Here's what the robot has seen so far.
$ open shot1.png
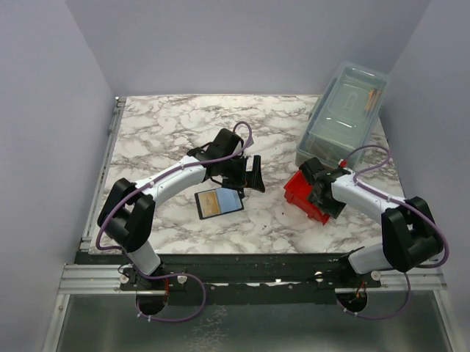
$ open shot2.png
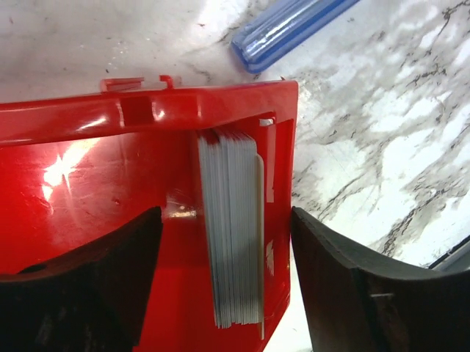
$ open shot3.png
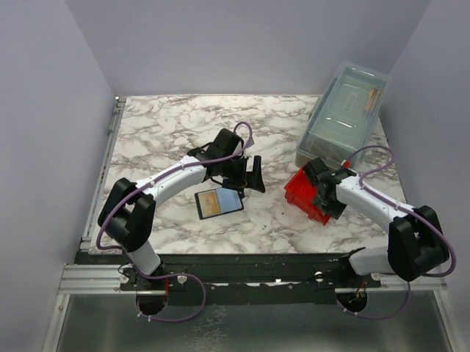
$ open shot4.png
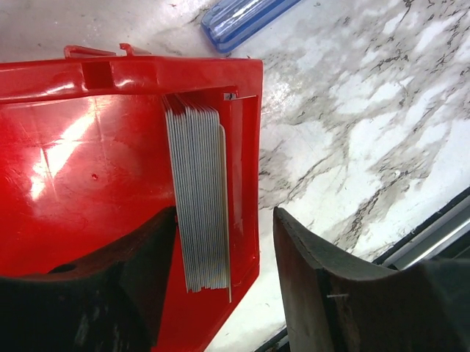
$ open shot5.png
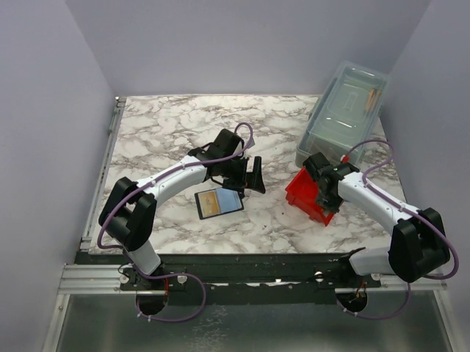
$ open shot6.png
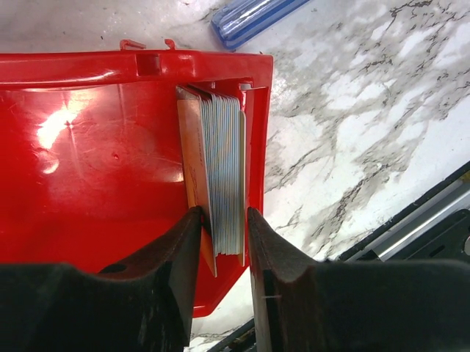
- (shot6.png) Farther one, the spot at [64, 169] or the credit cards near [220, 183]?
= spot at [64, 169]
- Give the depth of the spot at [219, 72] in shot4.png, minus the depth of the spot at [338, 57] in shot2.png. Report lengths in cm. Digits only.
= -4.5
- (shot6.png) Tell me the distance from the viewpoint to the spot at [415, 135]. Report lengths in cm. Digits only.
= 21.4
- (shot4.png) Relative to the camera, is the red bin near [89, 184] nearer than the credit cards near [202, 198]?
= no
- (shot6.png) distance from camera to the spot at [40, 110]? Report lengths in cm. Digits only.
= 16.0
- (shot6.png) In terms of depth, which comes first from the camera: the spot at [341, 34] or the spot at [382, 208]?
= spot at [341, 34]
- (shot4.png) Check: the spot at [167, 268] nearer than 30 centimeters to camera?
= yes
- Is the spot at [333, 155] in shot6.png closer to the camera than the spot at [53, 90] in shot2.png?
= no
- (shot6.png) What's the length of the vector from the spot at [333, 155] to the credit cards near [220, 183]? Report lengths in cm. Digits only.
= 11.1
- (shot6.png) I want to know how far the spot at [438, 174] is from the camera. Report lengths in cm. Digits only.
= 23.2
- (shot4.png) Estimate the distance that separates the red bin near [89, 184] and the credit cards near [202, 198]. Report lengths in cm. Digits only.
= 8.1
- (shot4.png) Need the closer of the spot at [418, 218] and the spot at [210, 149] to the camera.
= spot at [210, 149]
